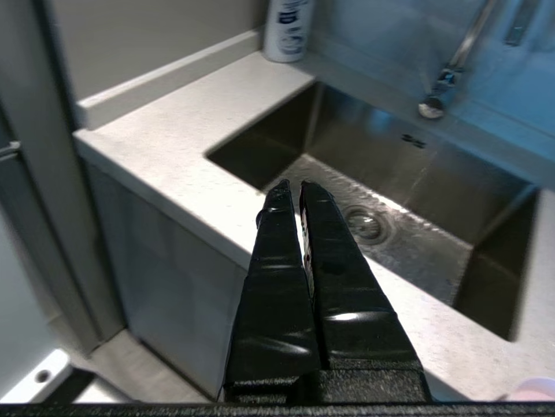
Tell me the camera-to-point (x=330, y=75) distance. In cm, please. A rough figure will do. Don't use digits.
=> eighty-five centimetres
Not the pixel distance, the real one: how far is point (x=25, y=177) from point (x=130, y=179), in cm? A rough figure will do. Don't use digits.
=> twenty-four centimetres
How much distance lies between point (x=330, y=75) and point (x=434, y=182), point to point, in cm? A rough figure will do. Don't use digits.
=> thirty-three centimetres
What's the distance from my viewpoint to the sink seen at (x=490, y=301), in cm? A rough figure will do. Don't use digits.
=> sixty centimetres
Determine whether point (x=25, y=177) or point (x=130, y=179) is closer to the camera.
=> point (x=130, y=179)
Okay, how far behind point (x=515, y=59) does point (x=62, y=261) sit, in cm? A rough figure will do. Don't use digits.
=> twelve centimetres
